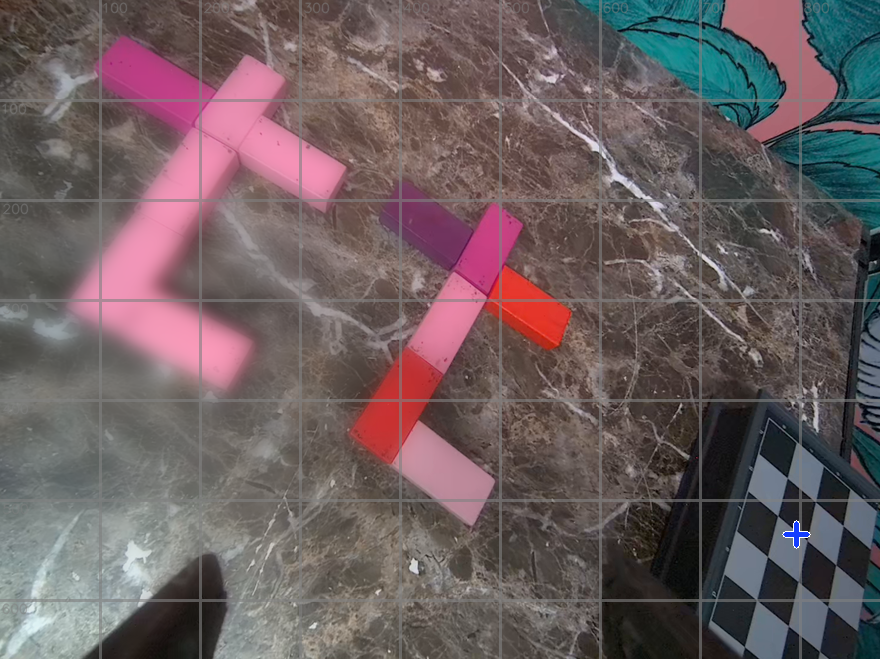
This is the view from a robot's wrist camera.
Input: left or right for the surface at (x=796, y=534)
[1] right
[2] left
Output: [1]
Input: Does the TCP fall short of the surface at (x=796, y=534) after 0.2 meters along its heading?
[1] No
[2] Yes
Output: [1]
